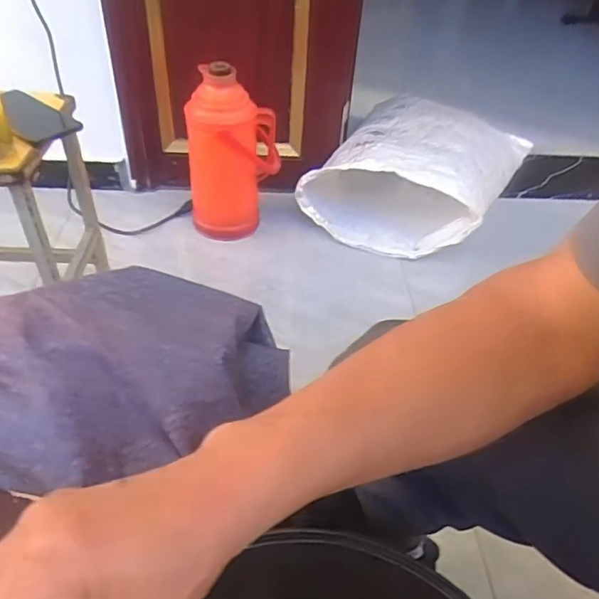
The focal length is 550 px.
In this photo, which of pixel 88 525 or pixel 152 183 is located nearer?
pixel 88 525

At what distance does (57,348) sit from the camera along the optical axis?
1.543 ft

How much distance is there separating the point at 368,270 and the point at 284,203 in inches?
15.09

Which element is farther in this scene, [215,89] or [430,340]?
[215,89]

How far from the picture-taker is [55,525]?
208 millimetres

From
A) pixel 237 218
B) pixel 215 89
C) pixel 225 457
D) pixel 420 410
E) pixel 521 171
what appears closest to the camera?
pixel 225 457

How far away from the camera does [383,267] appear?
4.207 feet

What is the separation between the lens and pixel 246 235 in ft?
4.41

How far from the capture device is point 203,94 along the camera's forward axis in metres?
1.12

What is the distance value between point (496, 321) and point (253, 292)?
0.89 m

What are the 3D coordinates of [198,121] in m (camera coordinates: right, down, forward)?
(-0.211, -0.370, 1.138)

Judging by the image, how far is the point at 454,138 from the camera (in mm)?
1429

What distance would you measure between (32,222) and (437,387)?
0.62 meters

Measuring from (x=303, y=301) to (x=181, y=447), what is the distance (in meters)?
0.74

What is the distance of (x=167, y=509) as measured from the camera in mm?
231

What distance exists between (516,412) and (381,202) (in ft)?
4.11

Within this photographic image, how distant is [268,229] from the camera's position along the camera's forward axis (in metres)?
1.35

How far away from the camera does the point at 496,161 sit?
1471 mm

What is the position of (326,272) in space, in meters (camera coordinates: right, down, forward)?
(0.061, -0.063, 1.253)

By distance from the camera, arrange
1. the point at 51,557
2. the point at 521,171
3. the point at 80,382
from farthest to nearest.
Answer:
the point at 521,171 > the point at 80,382 > the point at 51,557

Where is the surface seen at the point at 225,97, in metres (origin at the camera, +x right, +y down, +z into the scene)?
(-0.153, -0.418, 1.135)

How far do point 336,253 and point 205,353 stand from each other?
2.637 ft

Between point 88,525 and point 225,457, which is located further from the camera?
point 225,457
